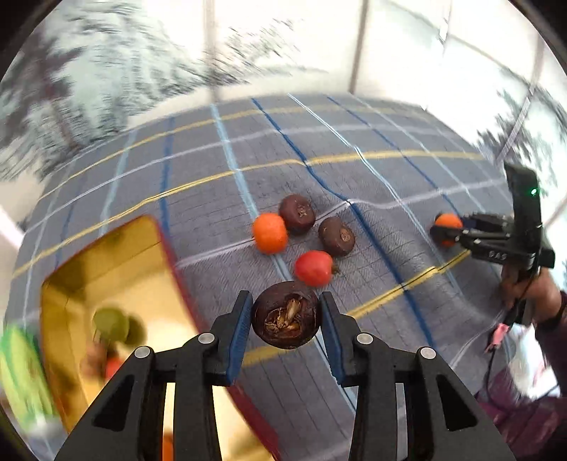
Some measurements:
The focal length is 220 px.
If the robot picked up the dark wrinkled fruit at pixel column 286, row 312, which horizontal direction would it need to carry it to reach the green fruit at pixel column 111, row 322?
left
depth check: moving the dark wrinkled fruit at pixel column 286, row 312 to the small orange fruit at pixel column 268, row 228, does it go closer to the camera or farther from it?
farther
which way does the dark wrinkled fruit at pixel column 286, row 312 move in the image to get to the small orange fruit at pixel column 268, row 228, up or down?
up
